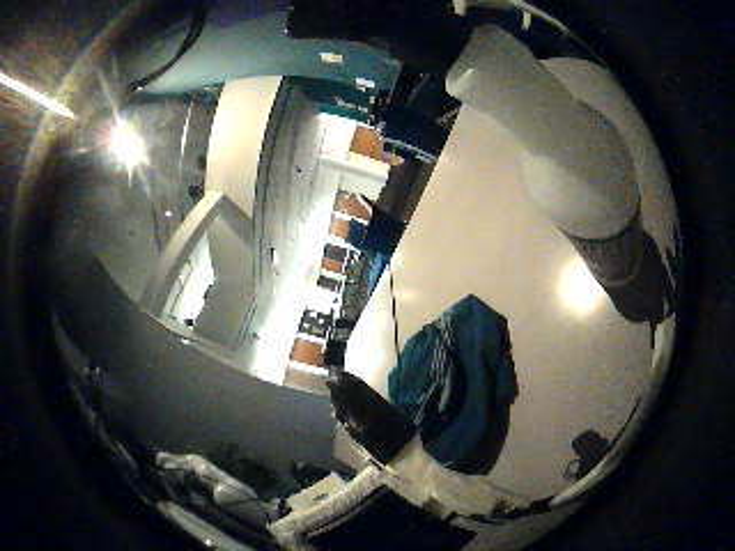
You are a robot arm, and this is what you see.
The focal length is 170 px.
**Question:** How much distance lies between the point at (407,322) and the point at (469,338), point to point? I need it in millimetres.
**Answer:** 280

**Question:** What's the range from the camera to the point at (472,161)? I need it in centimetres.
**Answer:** 34.6

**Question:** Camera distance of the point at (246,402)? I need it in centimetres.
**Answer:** 137.5

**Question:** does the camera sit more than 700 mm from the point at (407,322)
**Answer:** no

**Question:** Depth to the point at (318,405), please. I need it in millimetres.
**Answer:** 1644

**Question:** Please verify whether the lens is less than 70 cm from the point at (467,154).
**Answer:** yes

